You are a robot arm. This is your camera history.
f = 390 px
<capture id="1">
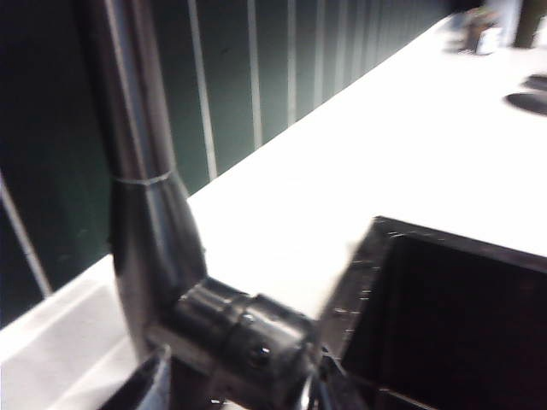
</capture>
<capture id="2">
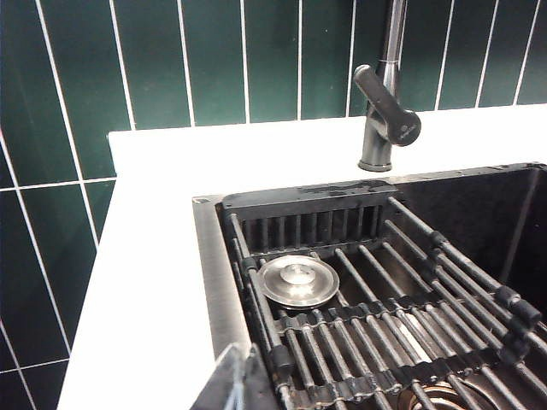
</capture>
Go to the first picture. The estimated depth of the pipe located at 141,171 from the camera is 14.1 cm.
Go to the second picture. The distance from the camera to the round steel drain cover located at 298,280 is 39.6 cm.
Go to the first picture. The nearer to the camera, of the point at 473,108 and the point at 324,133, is the point at 324,133.
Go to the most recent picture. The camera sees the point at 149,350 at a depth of 24.3 cm.
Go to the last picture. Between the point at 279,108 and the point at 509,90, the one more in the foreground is the point at 279,108.
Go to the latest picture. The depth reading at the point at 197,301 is 28.3 cm.
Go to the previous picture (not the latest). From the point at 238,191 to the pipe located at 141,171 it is 21.9 cm.
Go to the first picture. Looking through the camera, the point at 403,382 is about 42.2 cm away.
